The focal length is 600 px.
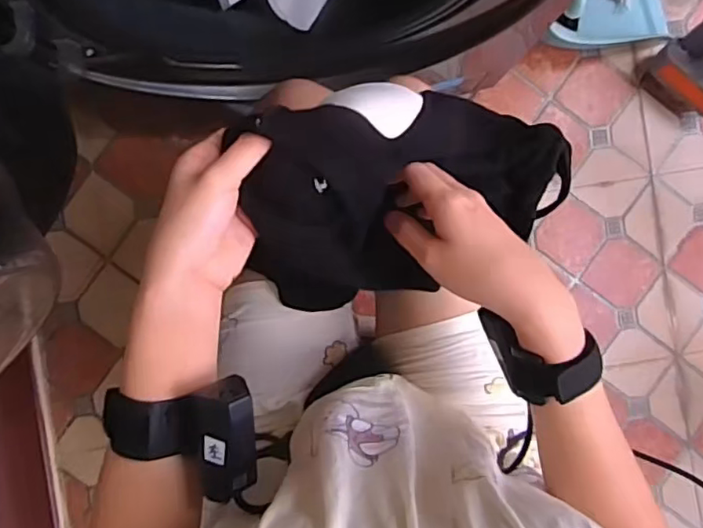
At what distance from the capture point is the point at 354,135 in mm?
367

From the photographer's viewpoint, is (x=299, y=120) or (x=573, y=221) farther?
(x=573, y=221)

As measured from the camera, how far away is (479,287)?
37.1 centimetres

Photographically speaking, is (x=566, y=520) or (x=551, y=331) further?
(x=551, y=331)

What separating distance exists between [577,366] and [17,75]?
468 millimetres

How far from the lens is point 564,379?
14.24 inches

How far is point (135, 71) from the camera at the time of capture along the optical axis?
61.4cm

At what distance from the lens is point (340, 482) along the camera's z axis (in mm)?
304

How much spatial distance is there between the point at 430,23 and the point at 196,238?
38.7cm

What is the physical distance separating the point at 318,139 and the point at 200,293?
0.113 m

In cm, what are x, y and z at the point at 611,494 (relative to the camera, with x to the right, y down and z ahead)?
(16.7, 14.8, 38.3)

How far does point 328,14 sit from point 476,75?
1.124 ft

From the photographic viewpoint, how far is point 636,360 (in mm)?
980

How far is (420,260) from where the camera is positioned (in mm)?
393

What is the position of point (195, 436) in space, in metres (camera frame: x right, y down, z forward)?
(-0.089, 0.098, 0.342)

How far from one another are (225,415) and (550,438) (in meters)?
0.219

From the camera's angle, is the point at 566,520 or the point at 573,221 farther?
the point at 573,221

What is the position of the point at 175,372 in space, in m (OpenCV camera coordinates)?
(-0.103, 0.064, 0.351)

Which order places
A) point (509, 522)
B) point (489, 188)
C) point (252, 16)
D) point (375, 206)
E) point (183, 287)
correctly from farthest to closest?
point (252, 16), point (489, 188), point (375, 206), point (183, 287), point (509, 522)

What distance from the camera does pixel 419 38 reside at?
63.0cm

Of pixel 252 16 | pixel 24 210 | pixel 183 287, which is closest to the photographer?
pixel 183 287

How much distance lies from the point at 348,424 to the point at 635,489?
0.197m

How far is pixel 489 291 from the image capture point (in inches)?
14.60
